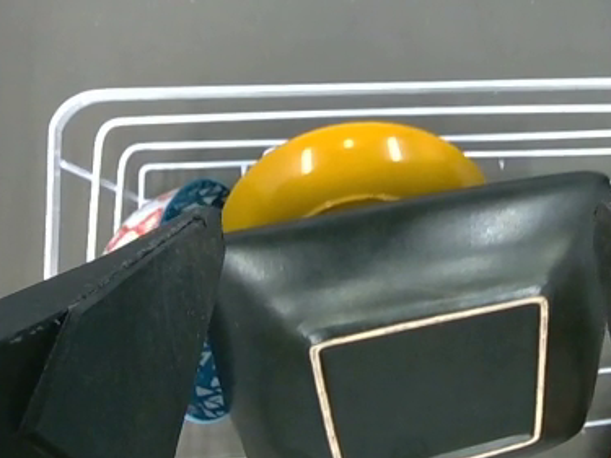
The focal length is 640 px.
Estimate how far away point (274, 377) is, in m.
0.275
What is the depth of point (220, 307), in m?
0.271
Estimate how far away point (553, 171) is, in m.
0.446
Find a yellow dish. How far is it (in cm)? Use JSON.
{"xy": [347, 165], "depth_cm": 31.5}
